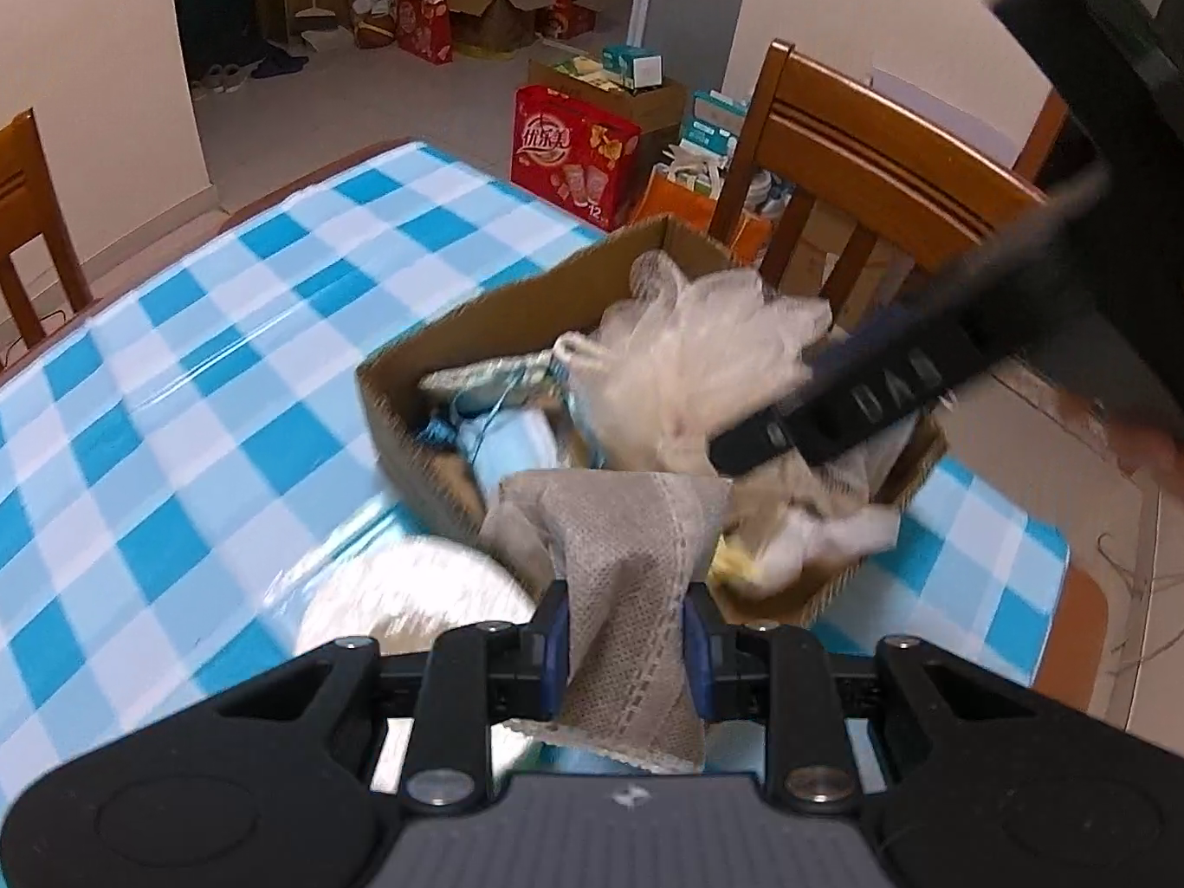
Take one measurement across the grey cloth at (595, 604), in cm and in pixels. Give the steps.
Physical size ≈ 6.9 cm
Opposite edges: (582, 743), (609, 471)
Apparent size = √((609 − 582)² + (743 − 471)²) = 273 px
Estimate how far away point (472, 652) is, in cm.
9.5
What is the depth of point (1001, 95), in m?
1.25
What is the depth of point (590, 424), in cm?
34.2
